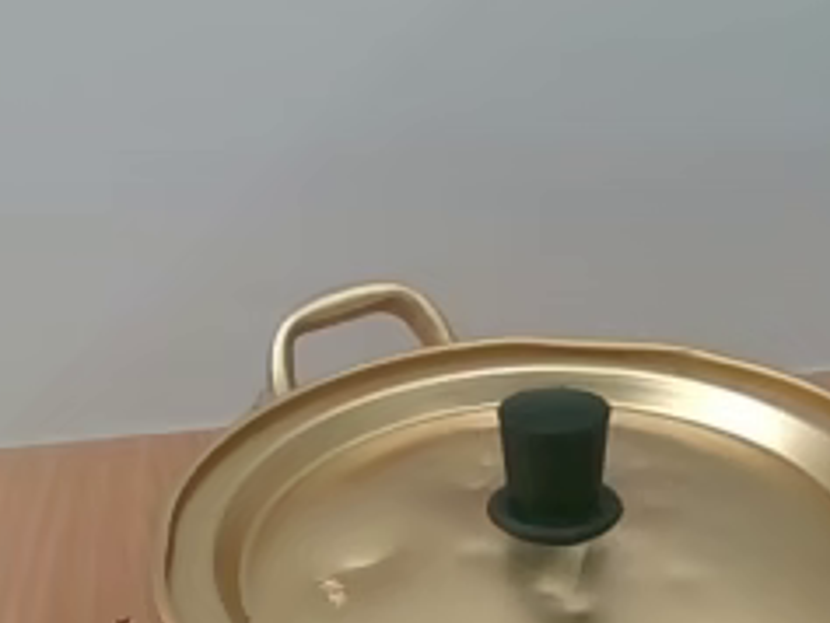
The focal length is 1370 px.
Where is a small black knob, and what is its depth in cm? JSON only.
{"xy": [558, 505], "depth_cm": 27.6}
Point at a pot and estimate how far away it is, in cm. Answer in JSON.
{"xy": [590, 621], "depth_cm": 25.7}
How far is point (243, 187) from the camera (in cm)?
45.3
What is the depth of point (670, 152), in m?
0.46
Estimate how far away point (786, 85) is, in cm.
45.0
